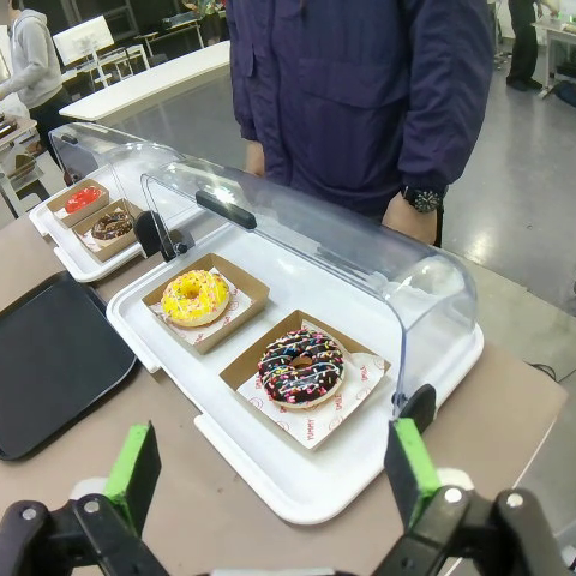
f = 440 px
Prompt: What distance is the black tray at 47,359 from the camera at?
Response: roughly 62.2 centimetres

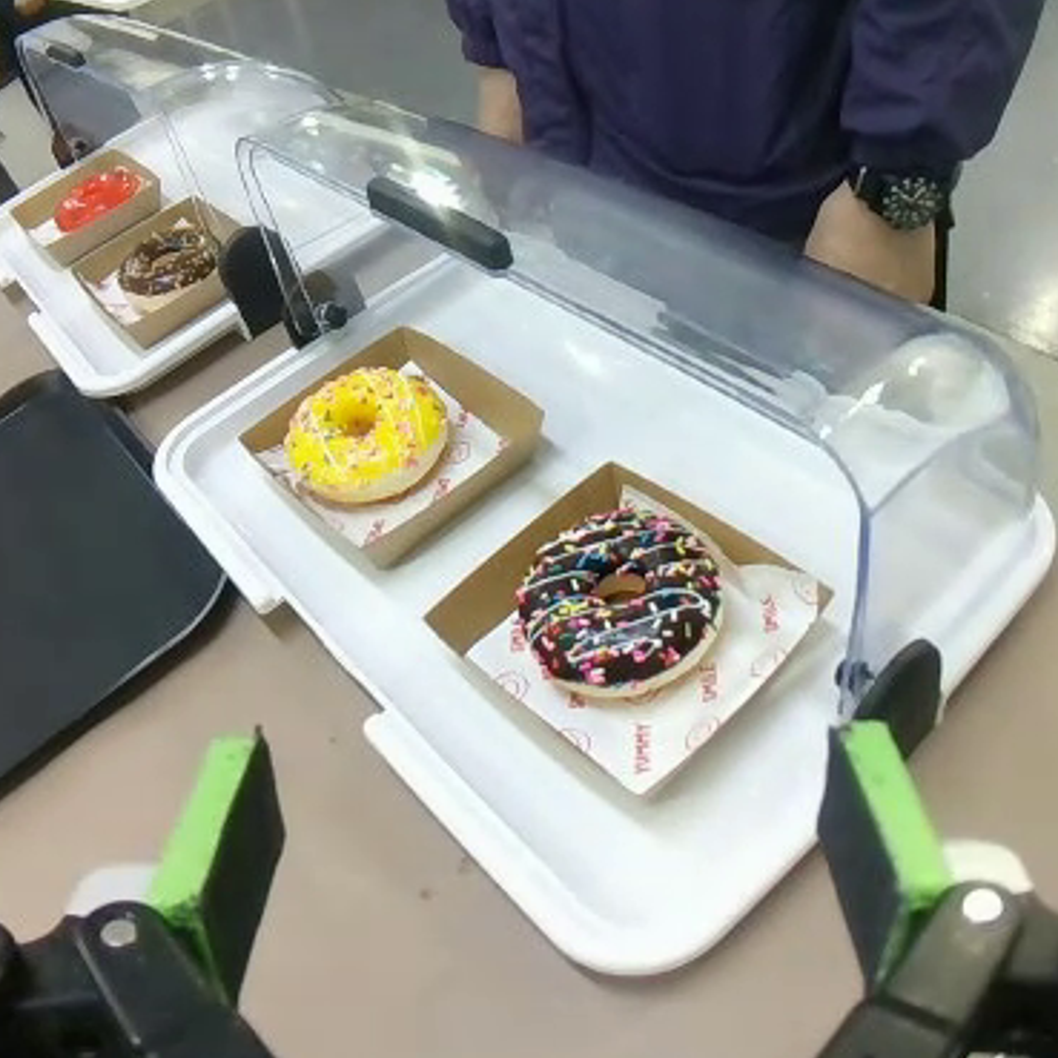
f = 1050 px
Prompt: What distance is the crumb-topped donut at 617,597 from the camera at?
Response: roughly 45.8 centimetres

